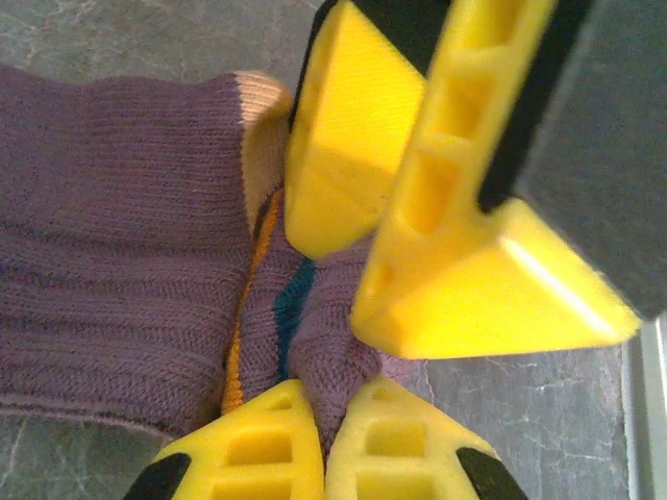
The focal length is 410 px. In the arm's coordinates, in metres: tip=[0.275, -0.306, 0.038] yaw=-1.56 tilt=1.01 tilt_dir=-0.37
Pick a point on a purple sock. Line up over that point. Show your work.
Purple sock: pixel (114, 229)
Spot straight below the gripper: (333, 402)
Error right in the picture ≈ -0.053 m
Error up in the picture ≈ 0.038 m
Picture right, in the arm's axes = (cos(yaw), sin(yaw)) = (cos(-1.56), sin(-1.56)) = (0.011, -1.000)
Picture up, in the arm's axes = (-sin(yaw), cos(yaw)) = (1.000, 0.011)
Move = error right × picture right + error up × picture up = -0.053 × (0.011, -1.000) + 0.038 × (1.000, 0.011) = (0.037, 0.053) m
New position = tip + move = (0.275, -0.306) + (0.037, 0.053) = (0.312, -0.253) m
Distance to move = √(0.037² + 0.053²) = 0.065 m
Lined up before moving (within 0.02 m)? 0.065 ≥ 0.02, so no
